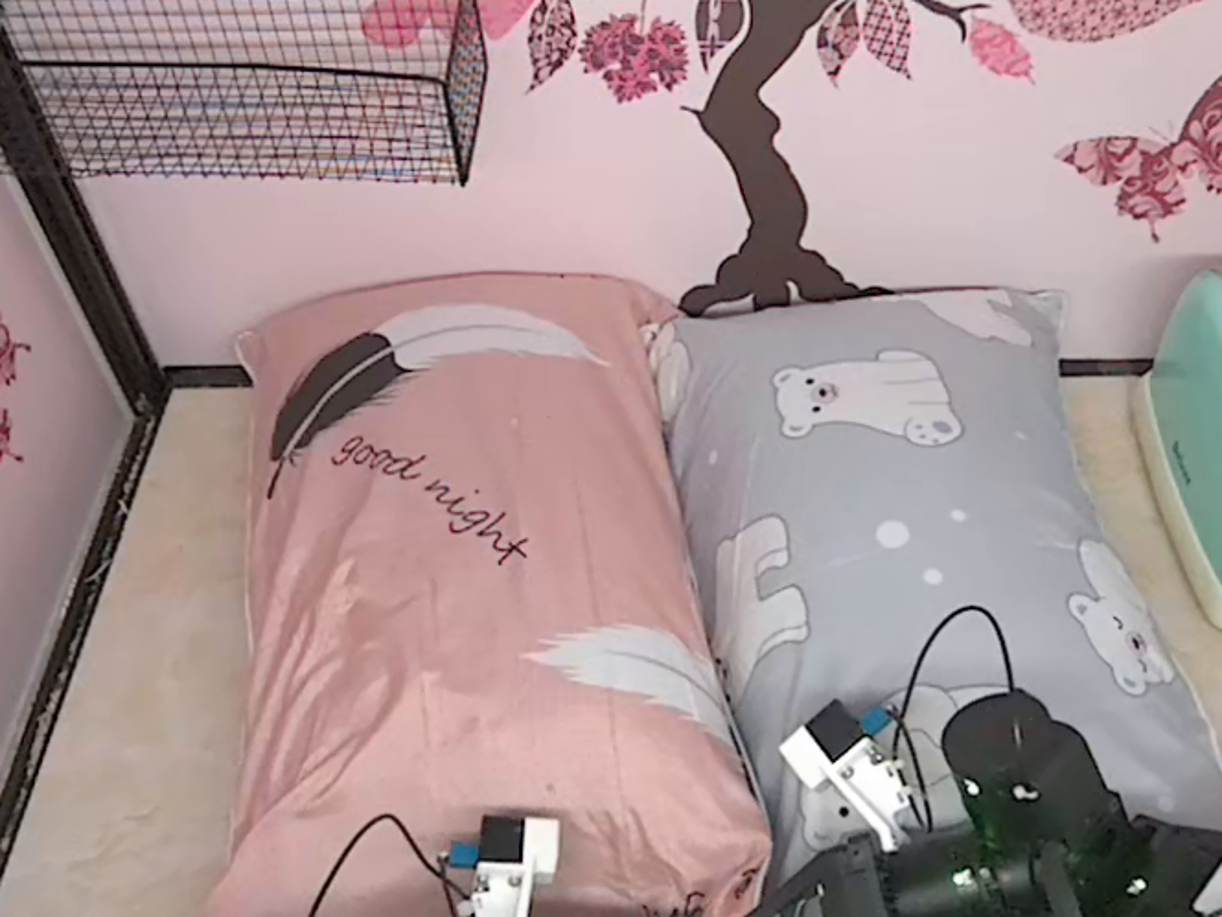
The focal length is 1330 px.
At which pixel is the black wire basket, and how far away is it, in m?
(208, 48), 0.978 m
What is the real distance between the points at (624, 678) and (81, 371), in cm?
64.6
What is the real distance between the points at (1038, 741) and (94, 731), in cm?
72.4
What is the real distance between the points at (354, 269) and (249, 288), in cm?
9.7
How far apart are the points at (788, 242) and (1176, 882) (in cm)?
70.9
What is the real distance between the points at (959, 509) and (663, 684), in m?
0.239
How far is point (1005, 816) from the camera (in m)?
0.660
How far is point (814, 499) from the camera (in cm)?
97.8
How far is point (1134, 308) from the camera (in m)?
1.233
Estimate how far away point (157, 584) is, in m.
1.092
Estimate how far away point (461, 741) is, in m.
0.839
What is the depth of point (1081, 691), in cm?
85.2
